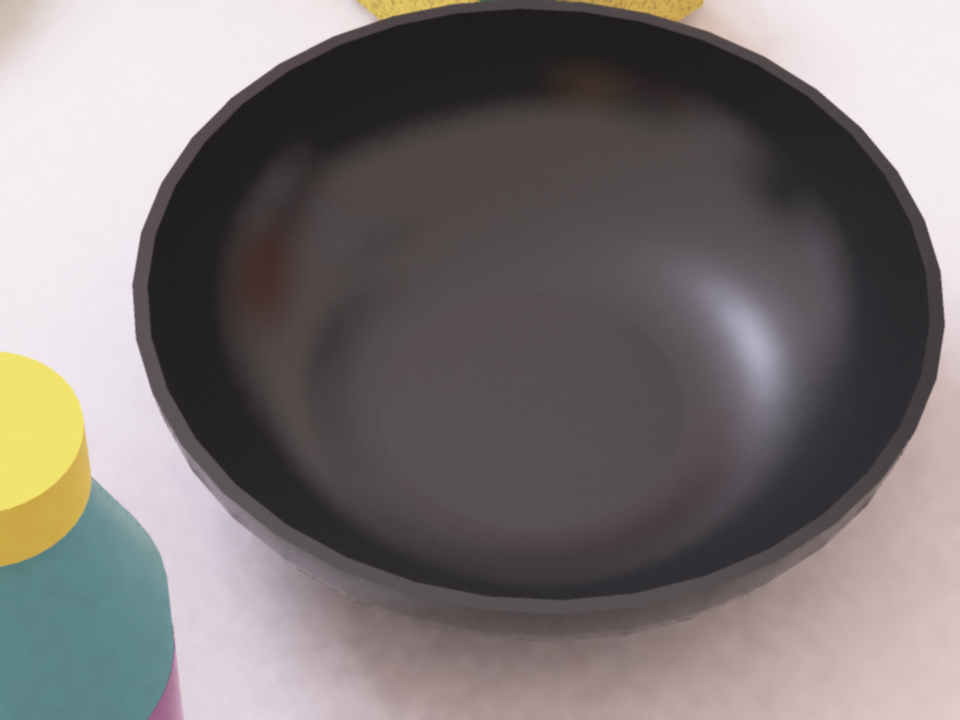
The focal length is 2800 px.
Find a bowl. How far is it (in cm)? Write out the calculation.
Location: (537, 317)
Endpoints: (134, 321), (944, 321)
Apparent size = 944 - 134 = 810 px
Real size ~ 15.8 cm
Depth = focal length * real size / apparent size = 2800 * 15.8 / 810 = 54.6 cm
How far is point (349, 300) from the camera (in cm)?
60.0
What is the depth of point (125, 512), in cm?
43.7
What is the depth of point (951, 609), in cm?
56.0
